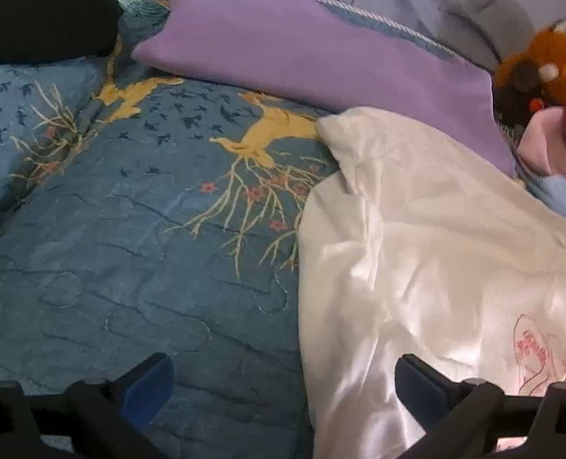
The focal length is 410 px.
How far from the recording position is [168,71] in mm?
329

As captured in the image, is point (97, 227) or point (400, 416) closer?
point (400, 416)

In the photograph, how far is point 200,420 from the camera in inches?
6.44

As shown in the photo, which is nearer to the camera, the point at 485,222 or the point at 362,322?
the point at 362,322

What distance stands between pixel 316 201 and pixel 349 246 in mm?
47

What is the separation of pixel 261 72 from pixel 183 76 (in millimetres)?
70

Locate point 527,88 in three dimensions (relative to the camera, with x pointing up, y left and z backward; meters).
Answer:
(0.215, -0.360, -0.498)

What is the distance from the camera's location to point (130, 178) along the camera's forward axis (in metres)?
0.241

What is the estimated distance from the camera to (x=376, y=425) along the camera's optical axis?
164 mm

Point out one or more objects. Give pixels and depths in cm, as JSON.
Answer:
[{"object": "crumpled white shirt", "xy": [444, 252], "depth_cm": 26.9}, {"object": "quilted blue bedspread", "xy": [82, 241], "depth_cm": 20.8}]

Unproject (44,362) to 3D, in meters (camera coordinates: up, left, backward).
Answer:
(-0.061, 0.113, -0.161)

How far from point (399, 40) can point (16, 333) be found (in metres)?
0.535

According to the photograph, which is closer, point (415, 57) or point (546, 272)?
point (546, 272)

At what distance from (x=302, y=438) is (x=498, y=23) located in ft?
2.263

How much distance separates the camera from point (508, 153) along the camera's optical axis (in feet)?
1.269

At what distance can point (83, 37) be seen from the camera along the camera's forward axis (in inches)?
12.43

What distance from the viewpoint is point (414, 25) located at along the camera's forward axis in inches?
22.81

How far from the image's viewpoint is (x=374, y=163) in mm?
259
